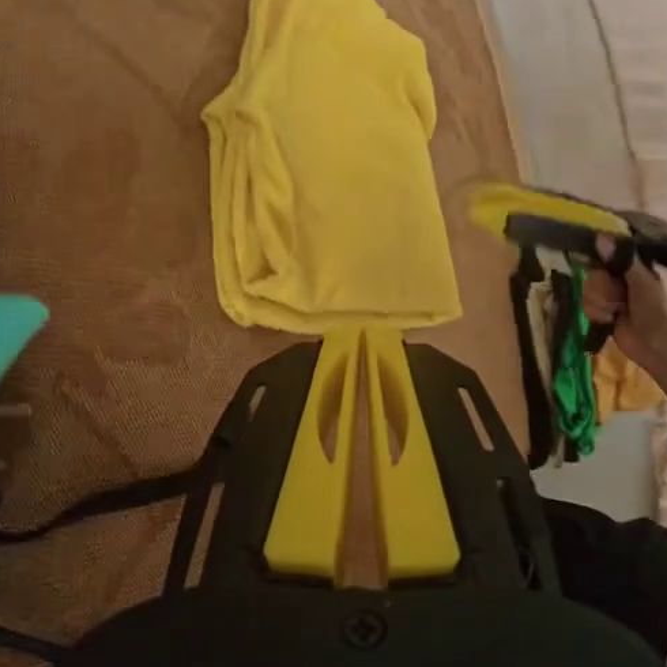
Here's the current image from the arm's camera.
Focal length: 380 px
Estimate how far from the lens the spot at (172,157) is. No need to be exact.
I'd say 18cm.
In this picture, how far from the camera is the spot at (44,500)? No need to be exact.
Close to 13cm.
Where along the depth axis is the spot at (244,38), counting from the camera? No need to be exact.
Looks like 22cm.
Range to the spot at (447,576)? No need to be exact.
Maybe 6cm.
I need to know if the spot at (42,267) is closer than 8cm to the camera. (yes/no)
No.
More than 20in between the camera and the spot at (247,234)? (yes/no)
No.
